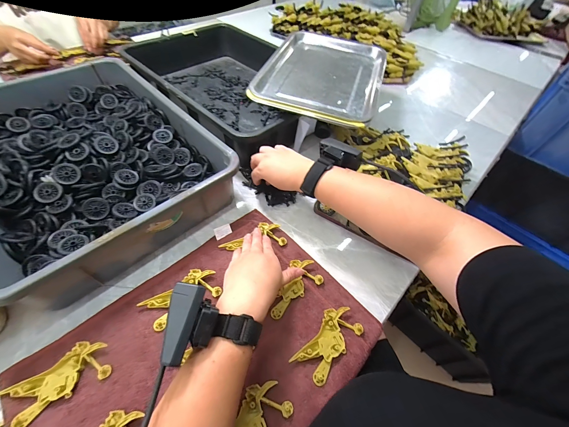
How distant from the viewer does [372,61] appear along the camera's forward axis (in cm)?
63.6

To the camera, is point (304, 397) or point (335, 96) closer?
point (304, 397)

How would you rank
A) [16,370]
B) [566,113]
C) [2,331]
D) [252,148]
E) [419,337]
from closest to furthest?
[16,370], [2,331], [252,148], [566,113], [419,337]

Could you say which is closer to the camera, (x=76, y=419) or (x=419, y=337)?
(x=76, y=419)

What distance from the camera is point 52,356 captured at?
304 mm

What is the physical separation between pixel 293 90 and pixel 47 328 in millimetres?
588

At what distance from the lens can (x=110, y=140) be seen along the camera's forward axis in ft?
1.55

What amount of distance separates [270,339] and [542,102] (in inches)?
37.46

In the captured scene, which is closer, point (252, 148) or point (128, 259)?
point (128, 259)

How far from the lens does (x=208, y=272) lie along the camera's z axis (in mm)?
375

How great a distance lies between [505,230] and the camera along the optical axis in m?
0.94

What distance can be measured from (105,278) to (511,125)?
103.6cm

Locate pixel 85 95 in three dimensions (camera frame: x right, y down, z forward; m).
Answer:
(-0.484, -0.286, 0.590)

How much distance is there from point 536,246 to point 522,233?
0.206 ft

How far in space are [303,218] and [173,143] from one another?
323 mm

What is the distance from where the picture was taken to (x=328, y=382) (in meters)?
0.31

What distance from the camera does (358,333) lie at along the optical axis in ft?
1.13

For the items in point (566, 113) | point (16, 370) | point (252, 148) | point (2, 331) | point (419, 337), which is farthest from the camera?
point (419, 337)

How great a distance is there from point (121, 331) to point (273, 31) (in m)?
1.13

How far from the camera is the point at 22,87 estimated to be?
52.5 cm

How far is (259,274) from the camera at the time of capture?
29.7cm

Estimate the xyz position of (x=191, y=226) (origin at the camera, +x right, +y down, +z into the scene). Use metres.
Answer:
(-0.166, 0.024, 0.432)

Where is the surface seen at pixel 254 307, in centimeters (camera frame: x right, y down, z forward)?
(-3.2, 10.0, 25.9)
